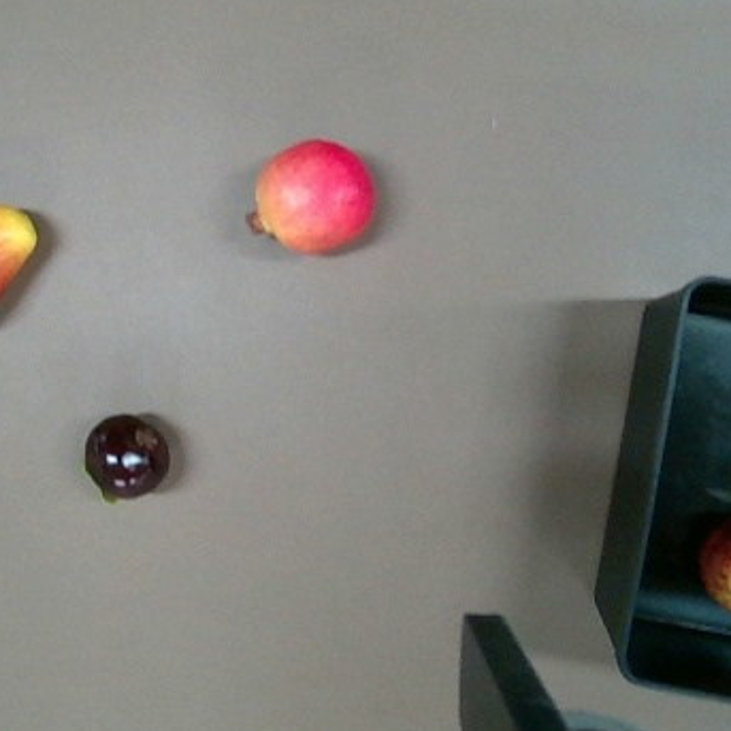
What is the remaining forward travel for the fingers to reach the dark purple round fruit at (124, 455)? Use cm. Approximately 40.5 cm.
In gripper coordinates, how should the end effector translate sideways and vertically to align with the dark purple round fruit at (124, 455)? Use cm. Aligning the claw with the dark purple round fruit at (124, 455) in the gripper frame takes 9.0 cm to the left and 5.0 cm down.
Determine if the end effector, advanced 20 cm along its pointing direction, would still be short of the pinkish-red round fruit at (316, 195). yes
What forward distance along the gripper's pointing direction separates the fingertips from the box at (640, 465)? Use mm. 345 mm more.
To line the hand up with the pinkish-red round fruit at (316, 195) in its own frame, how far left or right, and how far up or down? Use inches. Shift 1.6 in to the right and 4.9 in up.
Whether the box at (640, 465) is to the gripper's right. yes
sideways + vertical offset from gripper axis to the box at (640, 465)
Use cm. The alignment correction needed for the box at (640, 465) in the gripper's frame is 24.1 cm to the right and 4.4 cm down.
